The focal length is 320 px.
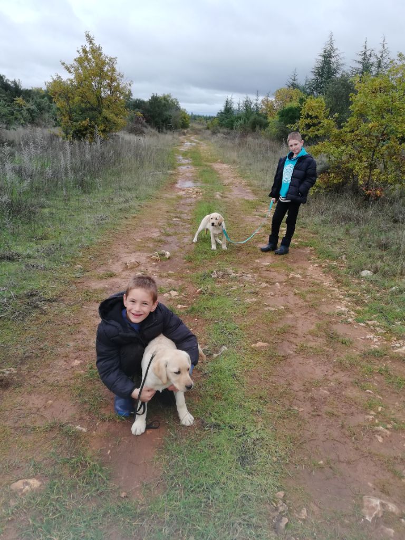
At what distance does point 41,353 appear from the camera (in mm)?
3203

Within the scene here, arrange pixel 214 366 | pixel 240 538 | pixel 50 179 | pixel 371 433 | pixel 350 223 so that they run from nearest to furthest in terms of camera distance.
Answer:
pixel 240 538 → pixel 371 433 → pixel 214 366 → pixel 350 223 → pixel 50 179

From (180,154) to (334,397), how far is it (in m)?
19.9

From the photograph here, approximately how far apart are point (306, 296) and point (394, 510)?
276 centimetres

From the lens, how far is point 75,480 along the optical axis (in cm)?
204

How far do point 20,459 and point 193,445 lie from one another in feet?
3.87

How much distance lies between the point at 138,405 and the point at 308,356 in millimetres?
1807

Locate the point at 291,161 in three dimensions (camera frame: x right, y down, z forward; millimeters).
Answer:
(1546, -1875, 5531)

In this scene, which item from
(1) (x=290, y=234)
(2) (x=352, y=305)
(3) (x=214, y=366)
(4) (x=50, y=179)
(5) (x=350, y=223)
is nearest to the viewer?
(3) (x=214, y=366)

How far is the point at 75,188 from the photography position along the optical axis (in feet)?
30.3

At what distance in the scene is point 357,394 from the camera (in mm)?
2795

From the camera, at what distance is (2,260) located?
15.9 ft

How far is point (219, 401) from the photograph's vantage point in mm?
2711

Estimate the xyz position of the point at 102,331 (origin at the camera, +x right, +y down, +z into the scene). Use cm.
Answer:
(-77, 47, 246)

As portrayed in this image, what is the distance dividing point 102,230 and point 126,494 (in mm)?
5414

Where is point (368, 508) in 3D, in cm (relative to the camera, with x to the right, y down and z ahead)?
(100, 143, 192)

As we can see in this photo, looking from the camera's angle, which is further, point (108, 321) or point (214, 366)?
point (214, 366)

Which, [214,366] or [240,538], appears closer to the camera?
[240,538]

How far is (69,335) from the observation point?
138 inches

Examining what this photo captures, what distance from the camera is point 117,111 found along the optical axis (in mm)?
13344

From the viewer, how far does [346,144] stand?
26.0 ft

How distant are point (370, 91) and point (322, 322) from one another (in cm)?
611

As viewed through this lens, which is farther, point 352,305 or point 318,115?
point 318,115
